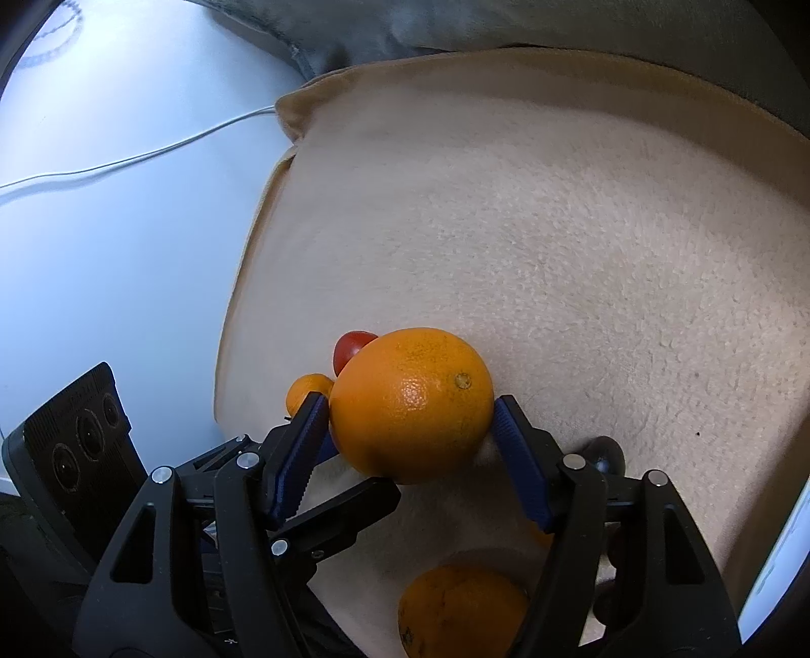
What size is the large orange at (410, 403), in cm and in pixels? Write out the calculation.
True size ≈ 5.6 cm
Edge pixels: (382, 335), (440, 475)
Apparent size = √((440 − 382)² + (475 − 335)²) = 152 px
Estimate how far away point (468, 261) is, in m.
0.15
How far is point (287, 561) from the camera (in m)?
0.07
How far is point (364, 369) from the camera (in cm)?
10.8
